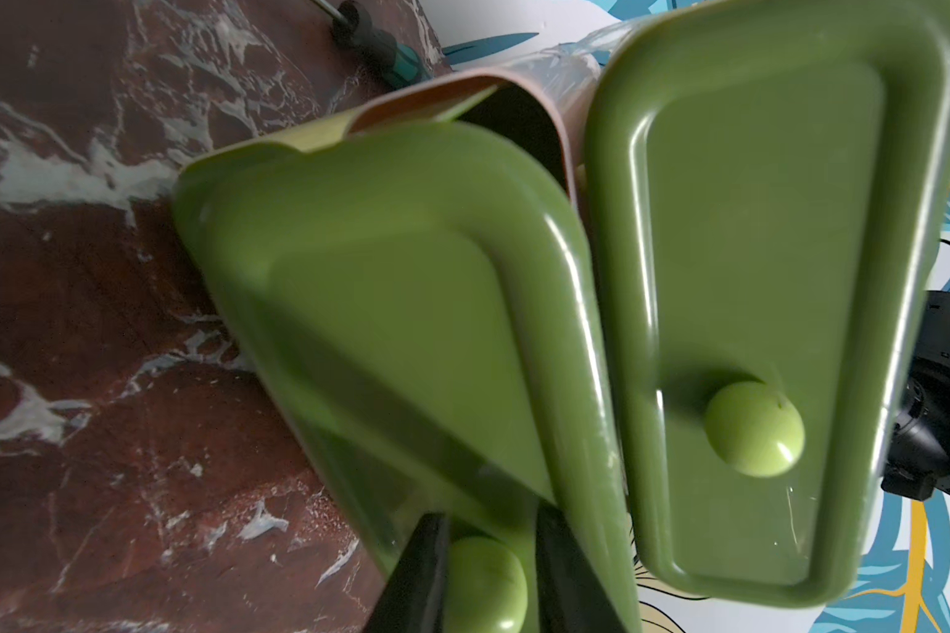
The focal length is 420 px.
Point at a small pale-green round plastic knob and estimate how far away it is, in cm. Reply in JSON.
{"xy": [753, 417], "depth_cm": 10.0}
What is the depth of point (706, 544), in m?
0.143
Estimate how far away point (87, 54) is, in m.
0.136
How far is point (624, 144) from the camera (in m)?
0.081
